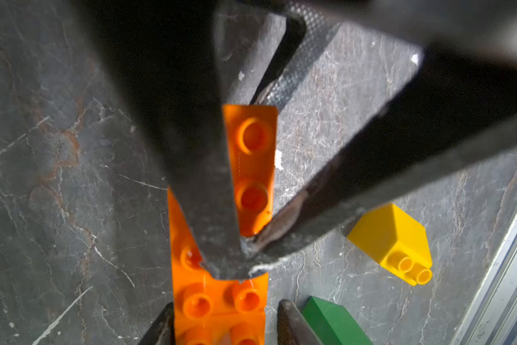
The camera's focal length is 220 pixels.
need to line the fingers up with the small yellow lego brick seen at 386,233, which way, left or right? -> right
left or right of the jaws: the green brick seen at 345,339 -> right
Do the fingers need to come up or go down in the wrist cam's view to aim at the green brick seen at 345,339? -> down
In the eye-in-hand camera, how far vertically is the small yellow lego brick seen at 386,233 from the gripper's approach line? -> up: 12 mm
Determine if the end effector, advanced 17 mm along its pointing direction, would still be short of the small yellow lego brick seen at 386,233. -> yes
